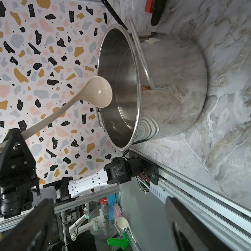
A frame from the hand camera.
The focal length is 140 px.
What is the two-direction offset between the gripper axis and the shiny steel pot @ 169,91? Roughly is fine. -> right by 10 centimetres / up by 2 centimetres
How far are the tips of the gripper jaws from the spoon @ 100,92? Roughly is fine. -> 28 centimetres
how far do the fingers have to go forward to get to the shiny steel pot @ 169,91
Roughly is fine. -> 19 centimetres
